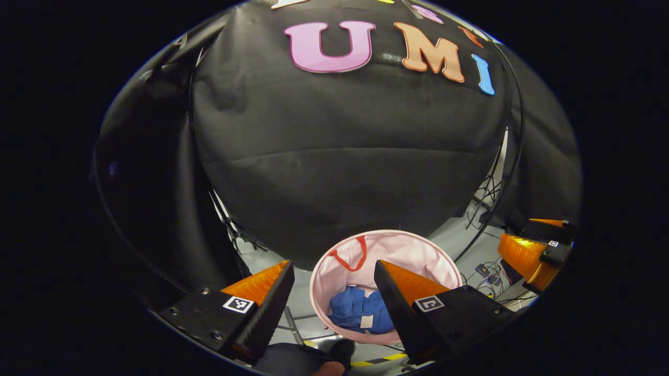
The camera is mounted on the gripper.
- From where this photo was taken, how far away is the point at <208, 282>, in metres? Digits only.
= 0.356
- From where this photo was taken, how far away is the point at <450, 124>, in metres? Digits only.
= 0.464
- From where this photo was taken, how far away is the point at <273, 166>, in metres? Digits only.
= 0.481
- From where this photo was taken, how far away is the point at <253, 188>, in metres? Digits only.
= 0.498
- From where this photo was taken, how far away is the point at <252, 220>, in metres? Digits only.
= 0.564
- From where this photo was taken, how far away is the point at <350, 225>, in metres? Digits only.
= 0.638
